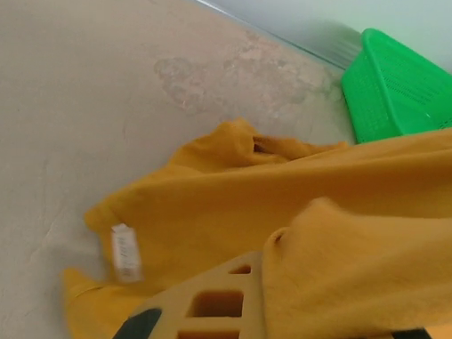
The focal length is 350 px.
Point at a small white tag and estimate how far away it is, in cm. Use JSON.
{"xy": [125, 253], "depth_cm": 26.5}
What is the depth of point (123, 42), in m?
0.39
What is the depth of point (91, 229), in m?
0.28
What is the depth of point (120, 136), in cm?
33.3
